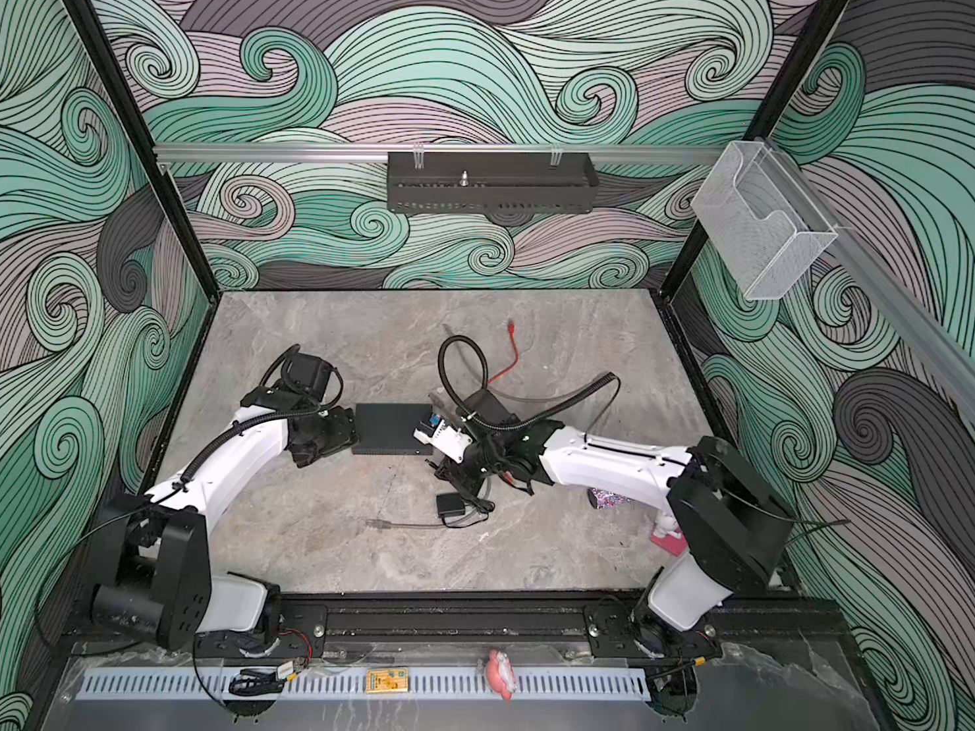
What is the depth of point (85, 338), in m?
0.816
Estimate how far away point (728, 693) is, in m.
0.703
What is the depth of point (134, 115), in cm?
90.9
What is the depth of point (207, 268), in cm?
121.9
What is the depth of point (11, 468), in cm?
66.6
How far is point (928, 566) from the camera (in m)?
0.643
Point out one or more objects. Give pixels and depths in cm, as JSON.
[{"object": "white slotted cable duct", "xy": [98, 683], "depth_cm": 70.7}, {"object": "pink toy on duct", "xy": [501, 674], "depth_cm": 66.8}]
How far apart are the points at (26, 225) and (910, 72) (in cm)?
129.2
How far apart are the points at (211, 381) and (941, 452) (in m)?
1.234
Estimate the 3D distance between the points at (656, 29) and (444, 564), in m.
0.996
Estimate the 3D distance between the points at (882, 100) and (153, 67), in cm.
119.3
